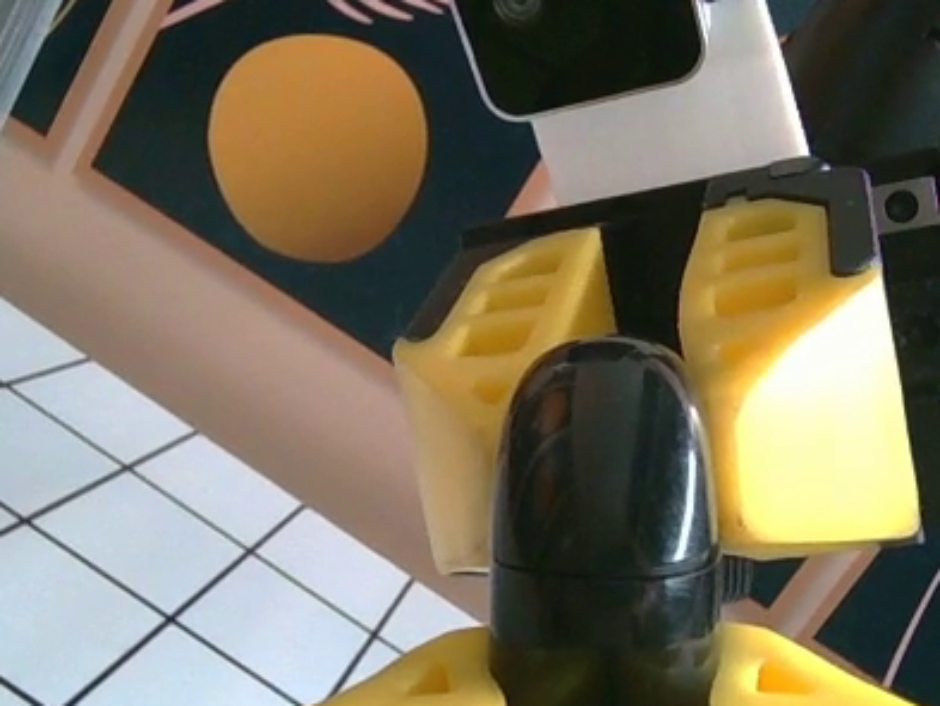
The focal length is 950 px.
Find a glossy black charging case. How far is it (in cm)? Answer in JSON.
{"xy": [599, 580], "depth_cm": 7.7}
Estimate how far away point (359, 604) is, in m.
0.653
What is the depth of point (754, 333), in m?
0.110
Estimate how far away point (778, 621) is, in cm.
76.9
